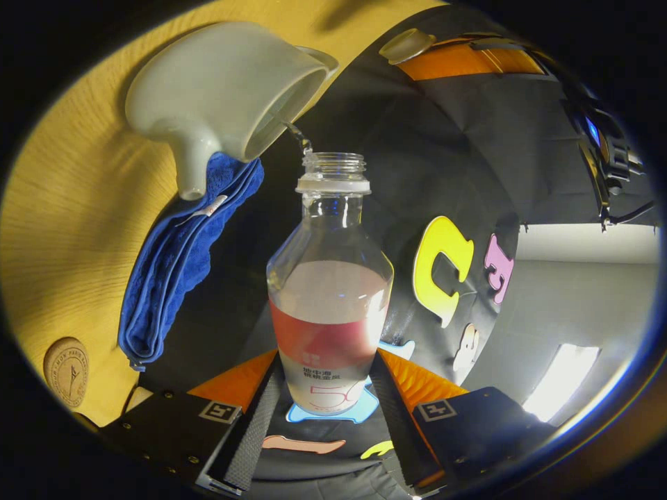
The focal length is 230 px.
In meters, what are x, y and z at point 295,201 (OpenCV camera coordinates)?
(-0.079, -0.118, 0.457)

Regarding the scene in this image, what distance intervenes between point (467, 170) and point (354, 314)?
0.68 metres

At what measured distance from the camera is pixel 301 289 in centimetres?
8.0

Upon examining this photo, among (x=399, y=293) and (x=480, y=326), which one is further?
(x=480, y=326)

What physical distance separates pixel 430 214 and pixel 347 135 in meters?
0.32

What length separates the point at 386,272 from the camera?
9.1 centimetres

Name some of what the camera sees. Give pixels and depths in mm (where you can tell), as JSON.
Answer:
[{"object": "teapot", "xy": [221, 91]}, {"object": "folded blue towel", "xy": [186, 257], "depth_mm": 194}]

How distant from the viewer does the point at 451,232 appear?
609 mm

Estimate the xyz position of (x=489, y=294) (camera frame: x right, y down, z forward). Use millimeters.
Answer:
(749, 232, 860)

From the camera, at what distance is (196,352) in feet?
1.16

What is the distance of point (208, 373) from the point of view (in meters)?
0.36

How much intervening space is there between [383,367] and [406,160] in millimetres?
516

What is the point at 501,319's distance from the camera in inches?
40.44

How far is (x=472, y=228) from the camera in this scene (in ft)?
2.18

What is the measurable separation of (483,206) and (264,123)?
78.3cm

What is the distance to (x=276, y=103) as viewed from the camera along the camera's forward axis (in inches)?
3.93

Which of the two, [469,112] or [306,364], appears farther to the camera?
[469,112]

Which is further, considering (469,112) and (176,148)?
(469,112)
